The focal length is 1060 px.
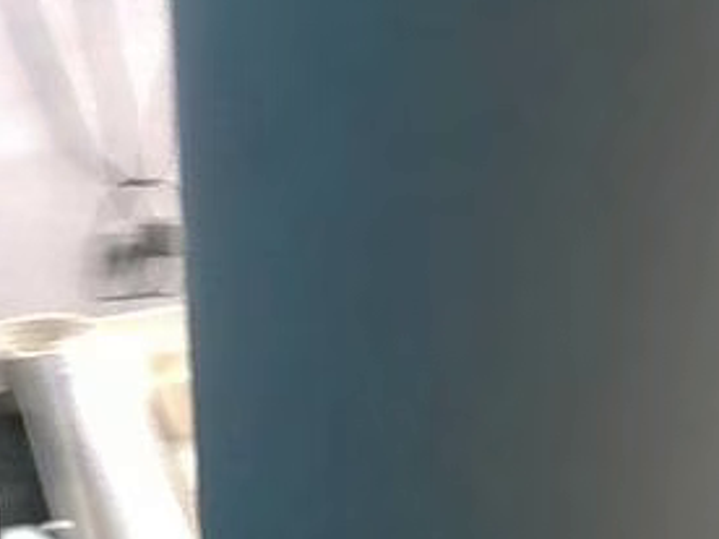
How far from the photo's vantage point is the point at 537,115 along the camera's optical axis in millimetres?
49

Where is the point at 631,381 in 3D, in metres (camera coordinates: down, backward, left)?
(0.005, -0.053, -0.013)

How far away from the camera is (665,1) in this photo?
48 millimetres

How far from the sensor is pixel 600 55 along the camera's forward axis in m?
0.048

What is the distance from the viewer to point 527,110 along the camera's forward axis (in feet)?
0.162

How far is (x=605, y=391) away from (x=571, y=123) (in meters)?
0.013

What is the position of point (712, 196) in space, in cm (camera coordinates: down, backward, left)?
(-0.3, -5.1, -1.6)

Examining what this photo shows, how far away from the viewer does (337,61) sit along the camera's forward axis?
5.1 cm

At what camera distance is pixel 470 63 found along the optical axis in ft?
0.161

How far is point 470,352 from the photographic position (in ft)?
0.173

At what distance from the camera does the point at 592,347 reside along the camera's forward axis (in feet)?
0.171

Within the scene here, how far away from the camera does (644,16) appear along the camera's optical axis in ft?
0.158

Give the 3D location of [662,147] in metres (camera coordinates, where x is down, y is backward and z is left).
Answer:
(-0.005, -0.050, -0.013)
